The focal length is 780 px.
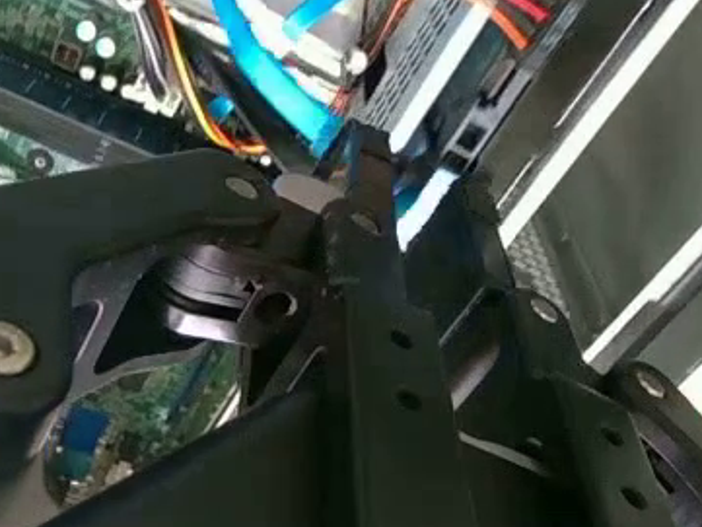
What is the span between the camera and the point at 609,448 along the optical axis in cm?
9.0

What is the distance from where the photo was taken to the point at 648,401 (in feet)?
0.368

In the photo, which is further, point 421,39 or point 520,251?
point 520,251

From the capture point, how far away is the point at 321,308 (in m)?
0.100

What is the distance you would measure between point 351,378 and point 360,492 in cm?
1.6

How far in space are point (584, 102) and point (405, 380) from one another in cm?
13.3

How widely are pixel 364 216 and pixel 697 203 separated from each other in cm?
16.3

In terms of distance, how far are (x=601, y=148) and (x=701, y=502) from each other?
227mm

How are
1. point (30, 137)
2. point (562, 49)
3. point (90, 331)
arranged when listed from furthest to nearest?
point (30, 137) → point (562, 49) → point (90, 331)

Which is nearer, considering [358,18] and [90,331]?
[90,331]

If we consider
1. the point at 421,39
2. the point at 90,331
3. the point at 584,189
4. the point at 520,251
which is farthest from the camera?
the point at 584,189

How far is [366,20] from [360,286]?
0.689 ft

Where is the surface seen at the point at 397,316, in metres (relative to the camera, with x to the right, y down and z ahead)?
(0.006, 0.006, 0.095)

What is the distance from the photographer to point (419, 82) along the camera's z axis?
0.677ft

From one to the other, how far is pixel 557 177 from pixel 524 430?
0.119m

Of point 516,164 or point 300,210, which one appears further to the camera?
point 516,164

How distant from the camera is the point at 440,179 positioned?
202mm

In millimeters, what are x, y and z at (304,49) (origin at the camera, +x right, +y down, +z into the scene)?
(-20, -93, 332)

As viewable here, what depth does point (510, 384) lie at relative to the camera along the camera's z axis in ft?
0.356

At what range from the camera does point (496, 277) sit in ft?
0.417

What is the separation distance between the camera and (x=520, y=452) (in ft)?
0.327

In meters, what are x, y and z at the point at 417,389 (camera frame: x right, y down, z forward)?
(0.007, 0.014, 0.084)

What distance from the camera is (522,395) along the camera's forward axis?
0.343 ft
